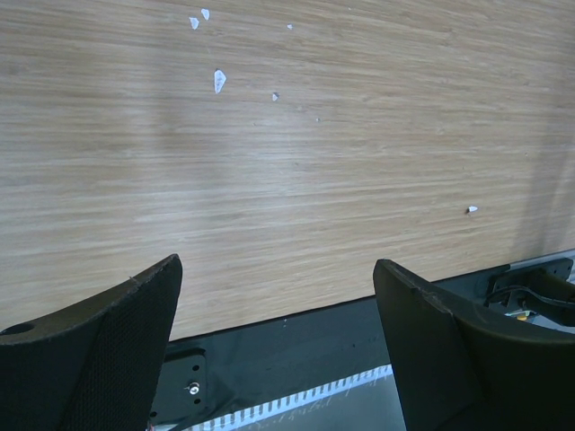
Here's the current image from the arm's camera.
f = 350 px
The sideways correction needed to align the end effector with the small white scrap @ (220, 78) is 46 mm left.
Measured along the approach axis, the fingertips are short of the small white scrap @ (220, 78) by 169 mm.
